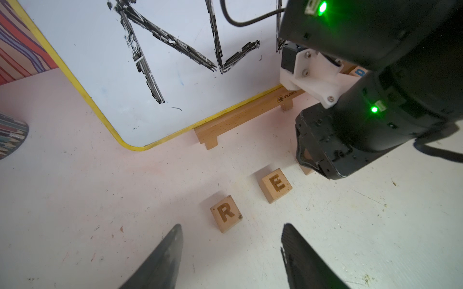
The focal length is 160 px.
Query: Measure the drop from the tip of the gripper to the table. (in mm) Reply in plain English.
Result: I'd estimate 127 mm.
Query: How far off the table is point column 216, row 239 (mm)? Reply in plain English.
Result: It's 0 mm up.
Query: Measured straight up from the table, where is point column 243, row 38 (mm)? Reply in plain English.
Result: Its height is 118 mm.
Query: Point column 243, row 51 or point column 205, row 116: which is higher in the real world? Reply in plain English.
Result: It's point column 243, row 51.
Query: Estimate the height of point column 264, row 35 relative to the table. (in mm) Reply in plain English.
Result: It's 113 mm up.
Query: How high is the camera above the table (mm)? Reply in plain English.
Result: It's 234 mm up.
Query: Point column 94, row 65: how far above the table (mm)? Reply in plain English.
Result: Its height is 137 mm.
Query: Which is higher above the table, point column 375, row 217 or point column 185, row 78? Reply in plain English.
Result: Point column 185, row 78 is higher.
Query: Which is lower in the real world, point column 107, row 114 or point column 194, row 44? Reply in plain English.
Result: It's point column 107, row 114.
